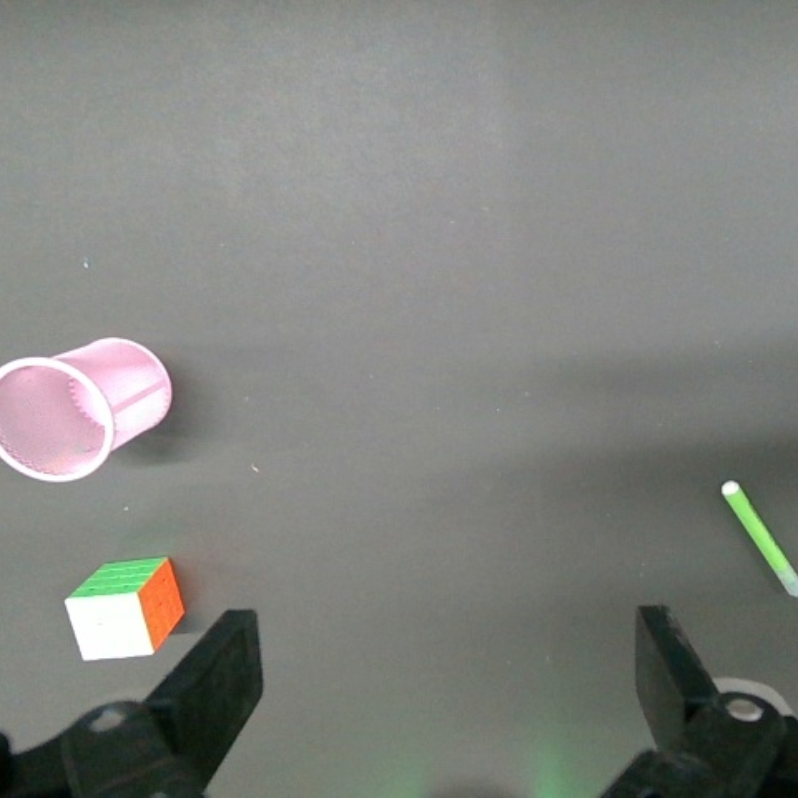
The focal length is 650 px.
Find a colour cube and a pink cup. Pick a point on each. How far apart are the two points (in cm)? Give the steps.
Colour cube: at (123, 607), depth ≈ 52.2 cm
Pink cup: at (72, 418), depth ≈ 49.4 cm
Gap in the image plane ≈ 15.7 cm
Depth gap = 52.2 - 49.4 = 2.8 cm
Distance = √(gap in the image plane² + depth gap²) = √(15.7² + 2.8²) = 15.9 cm
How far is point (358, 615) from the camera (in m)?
0.598
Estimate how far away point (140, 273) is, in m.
0.507
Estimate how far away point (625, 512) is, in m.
0.569
